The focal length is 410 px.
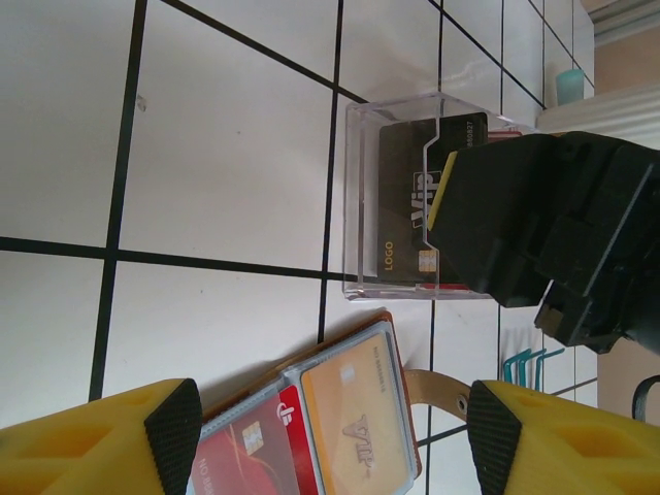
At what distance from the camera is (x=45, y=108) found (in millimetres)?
128

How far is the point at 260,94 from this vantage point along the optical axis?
18.4 cm

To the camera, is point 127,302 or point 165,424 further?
point 127,302

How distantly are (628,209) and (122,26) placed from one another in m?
0.174

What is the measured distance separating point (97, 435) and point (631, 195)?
137 millimetres

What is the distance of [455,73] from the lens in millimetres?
304

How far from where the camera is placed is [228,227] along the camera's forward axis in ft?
0.559

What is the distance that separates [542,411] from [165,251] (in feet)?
0.427

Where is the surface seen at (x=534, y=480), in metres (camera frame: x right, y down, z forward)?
(0.033, 0.037, 0.065)

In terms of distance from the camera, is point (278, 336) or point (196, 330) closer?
point (196, 330)

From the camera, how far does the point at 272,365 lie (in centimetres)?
18.3

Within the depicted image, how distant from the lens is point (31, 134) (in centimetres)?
12.5

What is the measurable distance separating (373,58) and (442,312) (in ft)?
0.556

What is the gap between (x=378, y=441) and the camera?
21.1 centimetres

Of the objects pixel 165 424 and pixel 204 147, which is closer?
pixel 165 424

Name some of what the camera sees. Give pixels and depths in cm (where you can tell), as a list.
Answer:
- clear tray (356,186)
- red card (258,454): 15.9 cm
- black VIP card (402,196): 21.9 cm
- orange VIP card (356,418): 20.0 cm

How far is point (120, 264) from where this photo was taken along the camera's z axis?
141 millimetres

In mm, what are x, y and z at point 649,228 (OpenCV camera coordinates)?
(96, -6, 121)
